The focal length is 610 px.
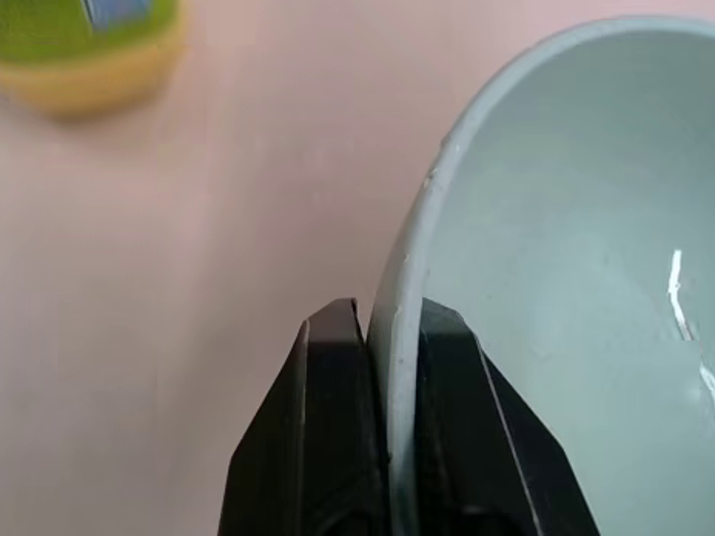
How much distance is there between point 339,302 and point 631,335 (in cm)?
9.0

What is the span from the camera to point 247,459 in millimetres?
63

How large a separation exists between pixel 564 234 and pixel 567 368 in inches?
1.23

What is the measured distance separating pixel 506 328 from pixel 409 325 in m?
0.068

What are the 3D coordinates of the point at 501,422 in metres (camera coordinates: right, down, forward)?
(0.015, 0.016, 0.065)

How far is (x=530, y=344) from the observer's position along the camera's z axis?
0.137 meters

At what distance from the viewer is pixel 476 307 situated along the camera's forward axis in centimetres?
12.6

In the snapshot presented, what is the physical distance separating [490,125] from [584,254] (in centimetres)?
6.6

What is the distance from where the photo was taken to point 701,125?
0.125m

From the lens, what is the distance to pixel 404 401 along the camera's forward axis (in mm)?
68

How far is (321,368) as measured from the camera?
68mm

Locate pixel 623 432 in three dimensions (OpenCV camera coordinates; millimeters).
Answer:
(62, 38, 143)

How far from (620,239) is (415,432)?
0.309 feet

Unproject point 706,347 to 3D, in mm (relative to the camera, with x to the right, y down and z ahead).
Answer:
(85, 19, 149)

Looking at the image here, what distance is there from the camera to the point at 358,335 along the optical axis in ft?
0.243

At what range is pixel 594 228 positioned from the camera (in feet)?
0.450

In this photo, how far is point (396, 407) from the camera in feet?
0.221
